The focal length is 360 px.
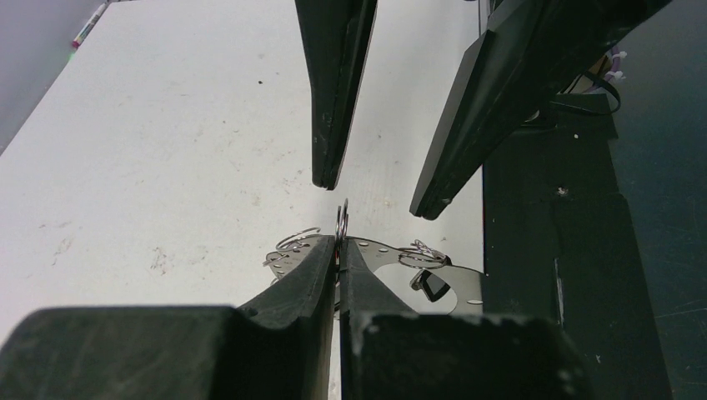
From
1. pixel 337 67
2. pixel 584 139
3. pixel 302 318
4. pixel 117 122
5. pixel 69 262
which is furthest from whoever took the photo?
pixel 117 122

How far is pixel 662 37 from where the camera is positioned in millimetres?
437

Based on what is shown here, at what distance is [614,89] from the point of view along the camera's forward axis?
0.401 metres

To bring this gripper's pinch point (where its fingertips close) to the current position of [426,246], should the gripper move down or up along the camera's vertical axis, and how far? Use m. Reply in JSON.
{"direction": "down", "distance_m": 0.025}

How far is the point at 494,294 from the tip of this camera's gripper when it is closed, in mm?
234

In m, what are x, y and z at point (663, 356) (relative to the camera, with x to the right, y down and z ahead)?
(0.247, 0.120, 0.283)

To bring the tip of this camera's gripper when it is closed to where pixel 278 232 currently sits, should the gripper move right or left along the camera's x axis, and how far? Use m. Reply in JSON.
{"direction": "left", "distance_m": 0.075}

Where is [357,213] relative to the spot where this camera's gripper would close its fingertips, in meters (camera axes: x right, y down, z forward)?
(0.011, -0.007, 0.243)

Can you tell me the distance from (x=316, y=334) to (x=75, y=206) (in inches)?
20.85

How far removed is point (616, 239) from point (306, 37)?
1.178 ft

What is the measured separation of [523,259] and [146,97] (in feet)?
1.867

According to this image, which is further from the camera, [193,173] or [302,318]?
[193,173]

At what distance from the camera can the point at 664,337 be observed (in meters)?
0.290

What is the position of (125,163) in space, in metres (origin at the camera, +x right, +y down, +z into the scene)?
(-0.312, -0.056, 0.494)

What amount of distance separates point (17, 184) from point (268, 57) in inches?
15.96

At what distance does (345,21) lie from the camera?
87 mm

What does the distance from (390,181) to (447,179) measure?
29.2 centimetres

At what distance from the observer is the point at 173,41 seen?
2.015ft

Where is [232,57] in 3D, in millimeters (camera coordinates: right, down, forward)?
(-187, -232, 564)

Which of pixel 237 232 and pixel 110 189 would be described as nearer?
pixel 237 232

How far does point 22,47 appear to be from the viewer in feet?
1.998

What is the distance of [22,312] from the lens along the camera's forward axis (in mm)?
408

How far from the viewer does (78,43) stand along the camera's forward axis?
67.9cm

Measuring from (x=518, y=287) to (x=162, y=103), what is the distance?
53.8cm

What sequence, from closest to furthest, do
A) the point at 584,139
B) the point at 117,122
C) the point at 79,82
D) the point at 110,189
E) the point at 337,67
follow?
the point at 337,67 → the point at 584,139 → the point at 110,189 → the point at 117,122 → the point at 79,82

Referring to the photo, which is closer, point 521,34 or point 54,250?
point 521,34

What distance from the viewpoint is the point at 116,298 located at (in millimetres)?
395
